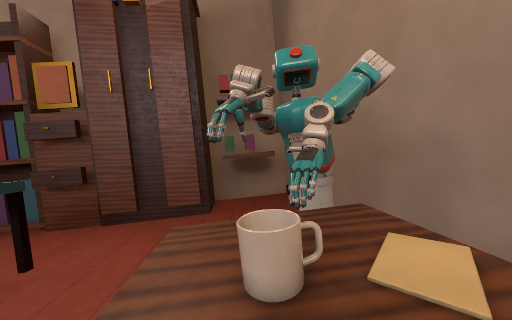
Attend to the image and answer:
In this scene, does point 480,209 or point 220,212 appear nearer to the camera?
point 480,209

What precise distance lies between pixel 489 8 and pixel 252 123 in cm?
244.6

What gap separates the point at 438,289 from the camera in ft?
0.817

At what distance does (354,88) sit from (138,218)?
8.155 ft

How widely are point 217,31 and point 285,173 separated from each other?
7.563 ft

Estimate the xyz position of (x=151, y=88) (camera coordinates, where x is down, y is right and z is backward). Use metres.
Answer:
(-0.730, -1.067, -1.964)

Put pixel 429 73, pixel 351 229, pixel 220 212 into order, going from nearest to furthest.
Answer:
pixel 351 229 < pixel 429 73 < pixel 220 212

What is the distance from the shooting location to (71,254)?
1.511 meters

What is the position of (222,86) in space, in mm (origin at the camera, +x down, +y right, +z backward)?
(-888, -405, -2324)

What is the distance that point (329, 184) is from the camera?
0.794m

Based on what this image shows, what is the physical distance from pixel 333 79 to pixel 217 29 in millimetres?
2226

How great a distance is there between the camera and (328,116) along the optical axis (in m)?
0.369

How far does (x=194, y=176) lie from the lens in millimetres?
2138

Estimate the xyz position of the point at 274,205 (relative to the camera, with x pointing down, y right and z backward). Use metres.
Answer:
(0.552, 0.224, -2.332)

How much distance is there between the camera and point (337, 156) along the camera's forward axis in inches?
55.57

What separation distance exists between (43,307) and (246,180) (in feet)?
7.168

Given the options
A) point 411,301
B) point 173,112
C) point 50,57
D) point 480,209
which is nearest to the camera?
point 411,301

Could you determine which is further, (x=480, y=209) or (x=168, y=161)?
(x=168, y=161)

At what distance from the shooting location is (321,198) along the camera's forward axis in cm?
79.1

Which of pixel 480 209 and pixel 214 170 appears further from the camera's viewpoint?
pixel 214 170

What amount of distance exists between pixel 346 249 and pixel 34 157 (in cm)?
317.8

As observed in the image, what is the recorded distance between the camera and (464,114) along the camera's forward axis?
615 millimetres

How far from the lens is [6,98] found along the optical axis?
2169mm
